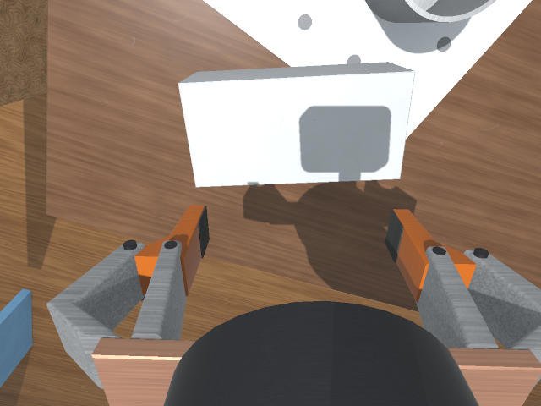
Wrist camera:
Q1. From the tips of the fingers, how far forward along the approach axis is the box seen at (297, 123) (millimeters)? A rough figure will do. Use a full sentence.
A1. The forward offset of the box seen at (297, 123) from the gripper's fingertips along the gripper's pointing direction is 118mm.

Q2. From the tips of the fingers, how far forward along the approach axis is the surface at (450, 13) (millimeters)? A rough figure will do. Use a full sentence.
A2. The forward offset of the surface at (450, 13) from the gripper's fingertips along the gripper's pointing direction is 124mm.

Q3. From the tips of the fingers, how far forward along the approach axis is the surface at (226, 230) (millimeters)? A rough figure will do. Use a full sentence.
A3. The forward offset of the surface at (226, 230) from the gripper's fingertips along the gripper's pointing direction is 187mm.

Q4. From the tips of the fingers, how far forward along the approach axis is the surface at (521, 217) (millimeters)? A rough figure will do. Use a full sentence.
A4. The forward offset of the surface at (521, 217) from the gripper's fingertips along the gripper's pointing direction is 191mm.

Q5. left/right distance from the fingertips to the surface at (226, 230)
I need it in millimeters. A rough figure will do. Use a full sentence.
A5. The left/right displacement of the surface at (226, 230) relative to the tool tip is 69mm left.

Q6. Is the arm lined up on the box seen at (297, 123), give or take 43mm?
A6. yes

